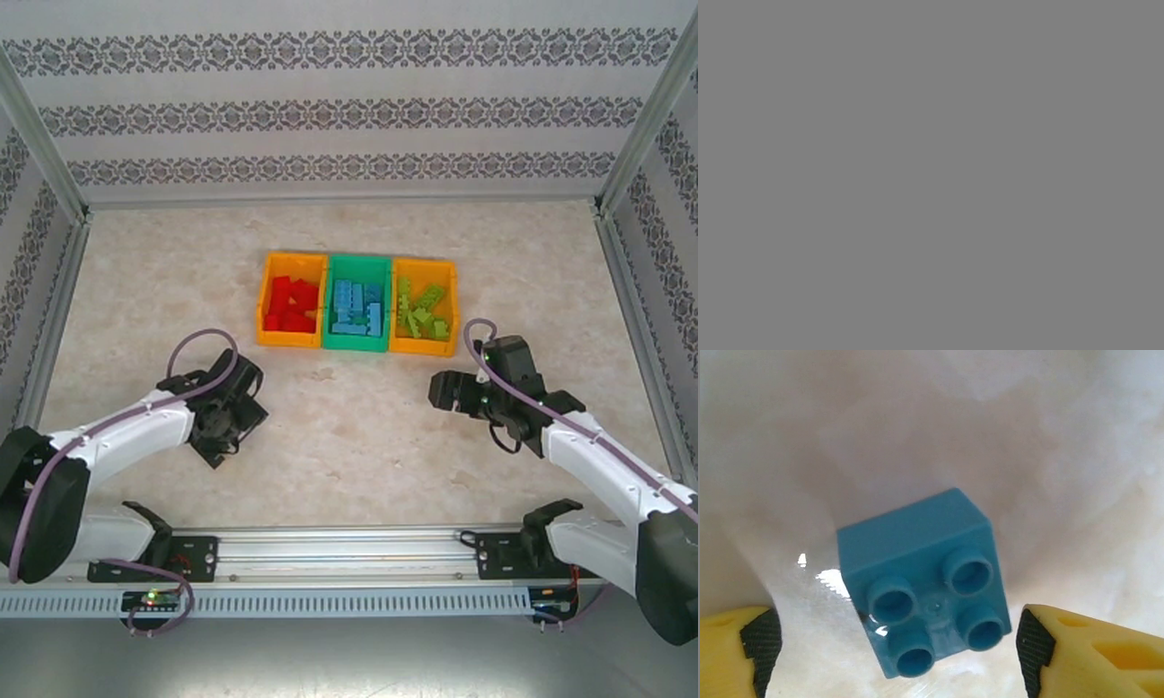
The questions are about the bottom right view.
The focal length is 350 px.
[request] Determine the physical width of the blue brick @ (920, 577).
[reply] 1.2in
